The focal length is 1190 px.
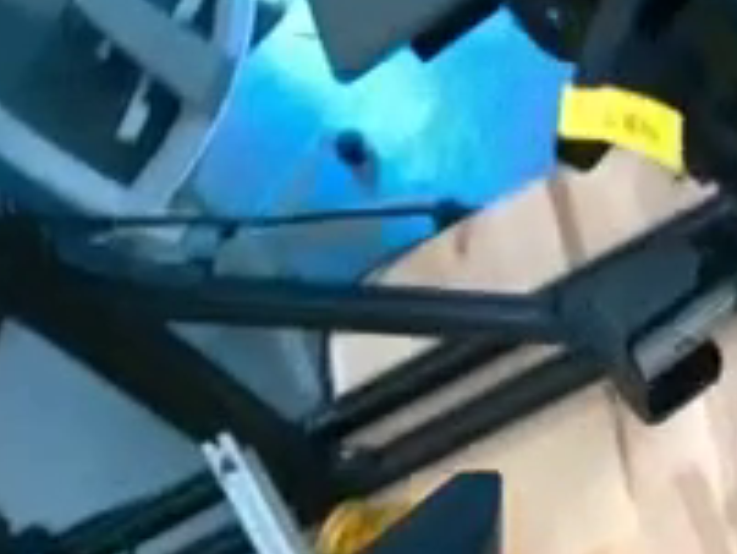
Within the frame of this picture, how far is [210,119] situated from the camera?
193.2 cm

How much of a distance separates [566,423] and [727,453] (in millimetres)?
110

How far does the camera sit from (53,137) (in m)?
1.745

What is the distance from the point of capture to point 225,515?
2.650 ft

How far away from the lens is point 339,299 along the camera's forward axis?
64.5 cm

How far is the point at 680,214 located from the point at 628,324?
1.408 feet

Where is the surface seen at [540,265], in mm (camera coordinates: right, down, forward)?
(116, -7, 779)

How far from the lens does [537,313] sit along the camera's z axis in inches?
25.90

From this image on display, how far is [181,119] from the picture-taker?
1917 mm

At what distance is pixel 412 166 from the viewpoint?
2184mm

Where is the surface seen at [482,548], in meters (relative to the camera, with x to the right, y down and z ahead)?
(0.009, 0.020, 0.086)

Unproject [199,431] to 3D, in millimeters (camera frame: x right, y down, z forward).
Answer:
(-93, 88, 698)

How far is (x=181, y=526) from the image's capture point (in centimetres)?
83.2

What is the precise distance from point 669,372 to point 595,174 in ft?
1.554

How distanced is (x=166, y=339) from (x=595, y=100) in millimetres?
358

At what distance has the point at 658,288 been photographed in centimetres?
30.9
